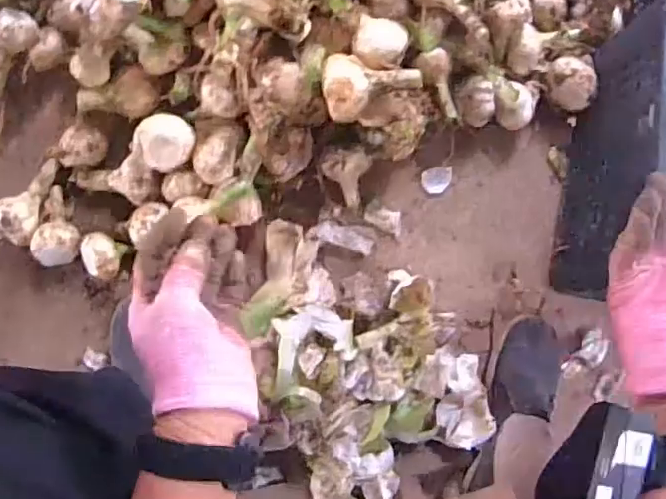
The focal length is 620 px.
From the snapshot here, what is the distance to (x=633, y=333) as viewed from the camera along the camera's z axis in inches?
14.92

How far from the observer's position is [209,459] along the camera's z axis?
319mm

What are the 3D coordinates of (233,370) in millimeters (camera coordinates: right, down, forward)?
(-57, 71, 349)

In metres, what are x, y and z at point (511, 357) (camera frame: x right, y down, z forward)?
(0.195, 0.120, 0.649)

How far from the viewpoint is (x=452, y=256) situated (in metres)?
0.689

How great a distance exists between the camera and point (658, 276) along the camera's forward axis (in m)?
0.406

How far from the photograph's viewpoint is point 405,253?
2.269ft

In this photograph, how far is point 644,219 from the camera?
38.4 cm

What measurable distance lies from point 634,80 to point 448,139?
222 millimetres

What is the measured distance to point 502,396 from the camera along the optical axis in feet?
2.076

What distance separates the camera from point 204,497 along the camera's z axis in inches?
12.37

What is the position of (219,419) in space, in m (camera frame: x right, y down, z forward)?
(-0.062, 0.094, 0.326)

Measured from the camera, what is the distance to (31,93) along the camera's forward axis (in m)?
0.684
